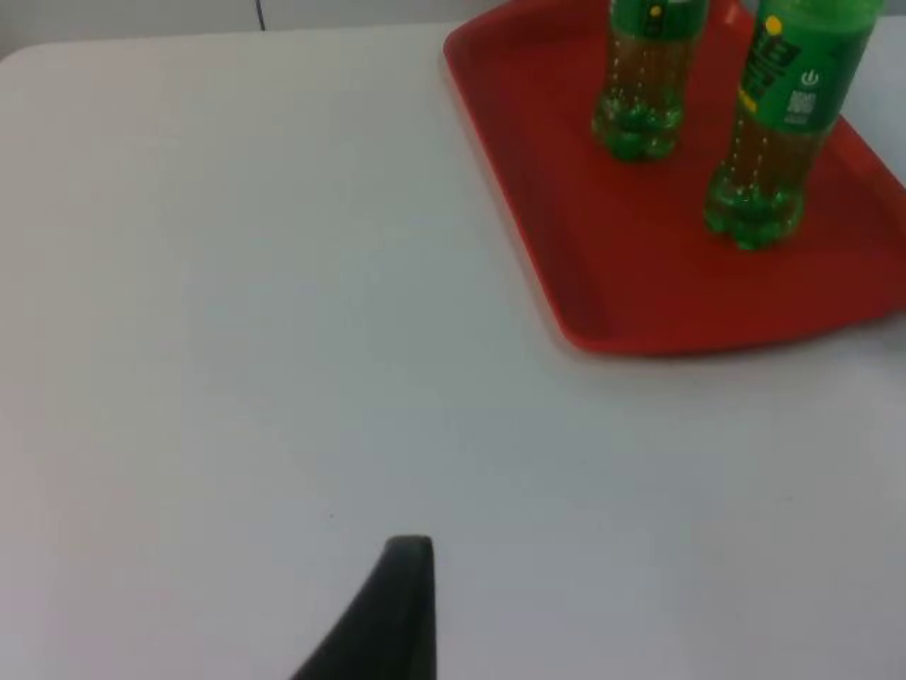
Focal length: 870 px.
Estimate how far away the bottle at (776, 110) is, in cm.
47.5
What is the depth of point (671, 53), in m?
0.541
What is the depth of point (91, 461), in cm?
46.0
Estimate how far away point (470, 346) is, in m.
0.509
